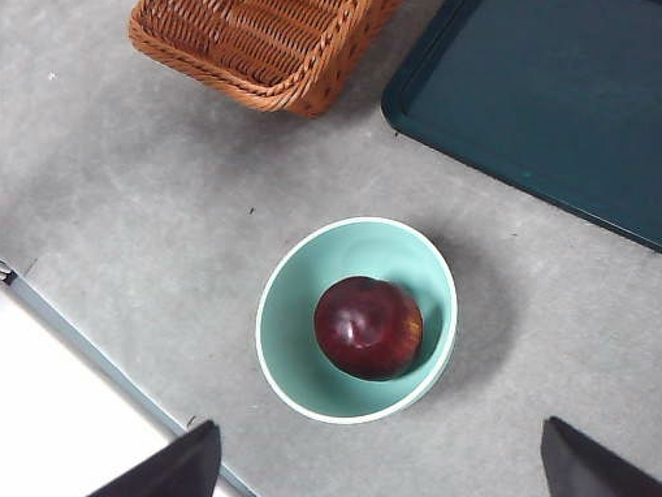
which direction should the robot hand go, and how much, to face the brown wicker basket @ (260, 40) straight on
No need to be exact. 0.10 metres left, 0.09 metres up
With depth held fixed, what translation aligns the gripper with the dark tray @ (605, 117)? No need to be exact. 0.14 metres right, 0.04 metres up
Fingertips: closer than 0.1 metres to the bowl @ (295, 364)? no
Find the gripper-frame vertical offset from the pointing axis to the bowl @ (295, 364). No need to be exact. 0.09 metres down
